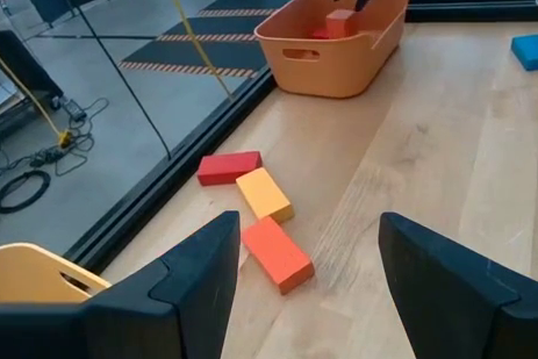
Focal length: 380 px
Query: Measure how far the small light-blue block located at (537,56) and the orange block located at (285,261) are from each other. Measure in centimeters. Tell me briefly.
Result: Roughly 35.8 centimetres in a straight line.
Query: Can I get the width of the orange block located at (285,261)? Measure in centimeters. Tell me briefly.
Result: 2.9 centimetres, roughly.
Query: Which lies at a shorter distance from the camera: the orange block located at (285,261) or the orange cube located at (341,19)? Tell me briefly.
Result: That's the orange block.
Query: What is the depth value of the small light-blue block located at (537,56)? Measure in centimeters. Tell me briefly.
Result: The small light-blue block located at (537,56) sits about 40.1 centimetres away.
